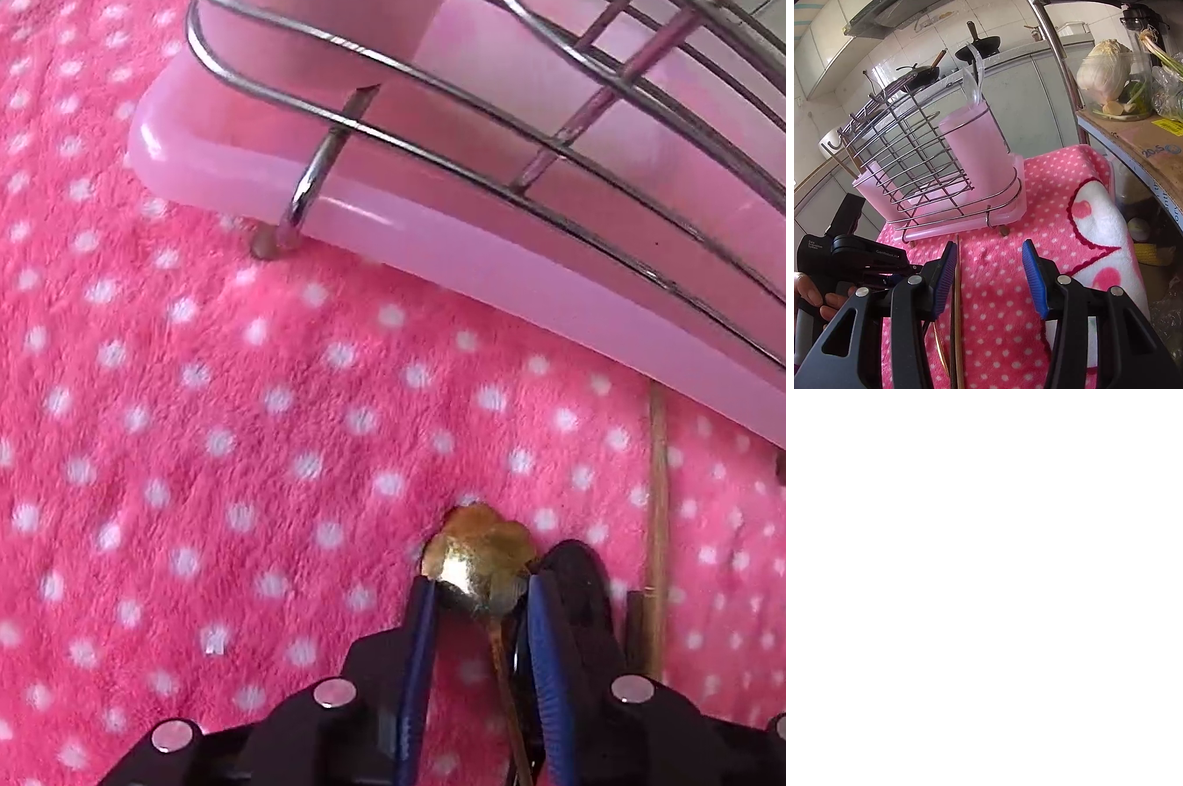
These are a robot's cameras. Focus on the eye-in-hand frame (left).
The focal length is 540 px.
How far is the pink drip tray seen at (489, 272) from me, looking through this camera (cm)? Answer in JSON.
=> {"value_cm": 11.0}
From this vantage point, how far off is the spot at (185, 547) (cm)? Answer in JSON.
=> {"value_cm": 11.2}
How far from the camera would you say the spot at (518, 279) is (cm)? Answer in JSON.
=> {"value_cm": 11.0}
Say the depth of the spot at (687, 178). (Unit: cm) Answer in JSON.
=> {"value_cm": 15.7}
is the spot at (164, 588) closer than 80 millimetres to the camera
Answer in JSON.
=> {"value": false}
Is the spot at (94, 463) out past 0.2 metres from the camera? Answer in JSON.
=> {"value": false}
